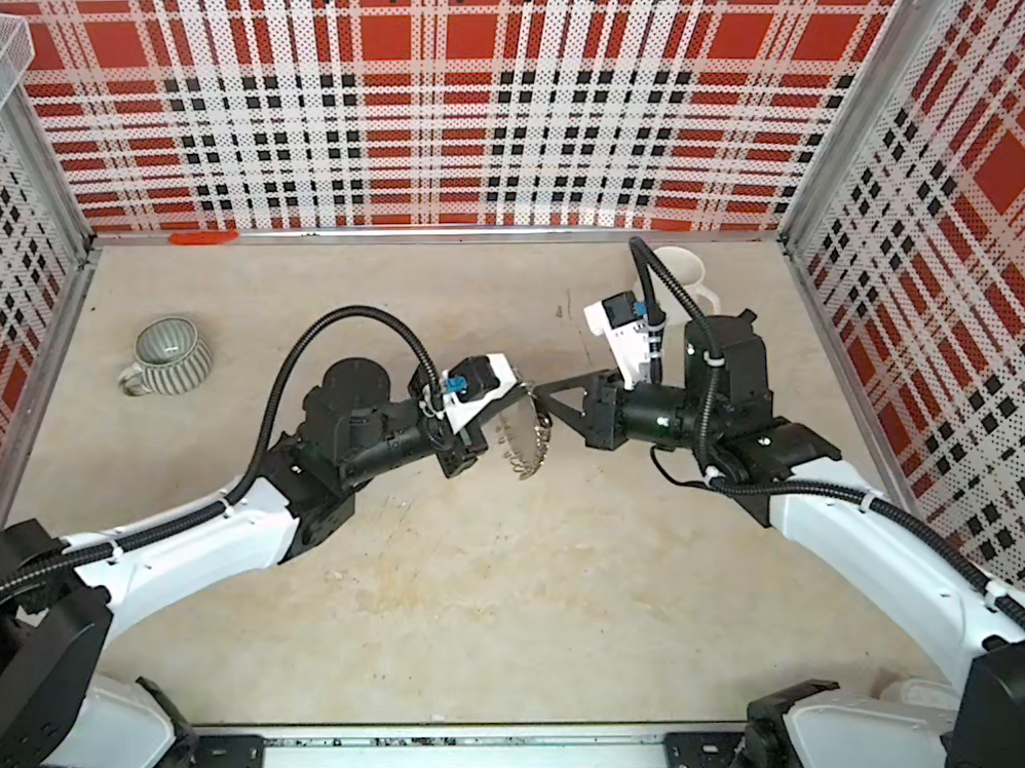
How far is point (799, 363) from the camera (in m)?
1.080
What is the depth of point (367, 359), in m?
0.637
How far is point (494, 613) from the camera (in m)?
0.855
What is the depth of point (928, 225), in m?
0.968
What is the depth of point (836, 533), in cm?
53.8
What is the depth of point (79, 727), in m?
0.524
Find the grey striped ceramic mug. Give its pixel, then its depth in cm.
(171, 352), 109.0 cm
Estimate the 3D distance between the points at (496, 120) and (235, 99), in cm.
38.9
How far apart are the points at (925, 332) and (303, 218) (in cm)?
92.7
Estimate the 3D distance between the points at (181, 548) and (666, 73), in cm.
90.8
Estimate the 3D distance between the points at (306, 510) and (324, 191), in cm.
74.6
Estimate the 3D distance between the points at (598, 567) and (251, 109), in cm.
79.1
